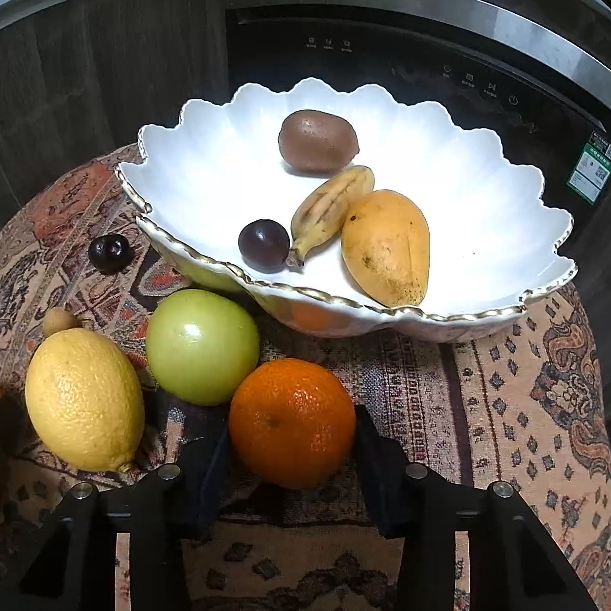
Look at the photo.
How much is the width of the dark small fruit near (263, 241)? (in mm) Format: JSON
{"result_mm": 27}
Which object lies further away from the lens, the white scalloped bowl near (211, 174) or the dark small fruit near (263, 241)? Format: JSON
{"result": "white scalloped bowl"}
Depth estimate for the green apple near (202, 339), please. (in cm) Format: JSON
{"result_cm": 10.7}
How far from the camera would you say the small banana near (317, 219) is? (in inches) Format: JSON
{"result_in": 6.2}
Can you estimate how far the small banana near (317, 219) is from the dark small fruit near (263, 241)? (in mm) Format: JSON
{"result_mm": 33}
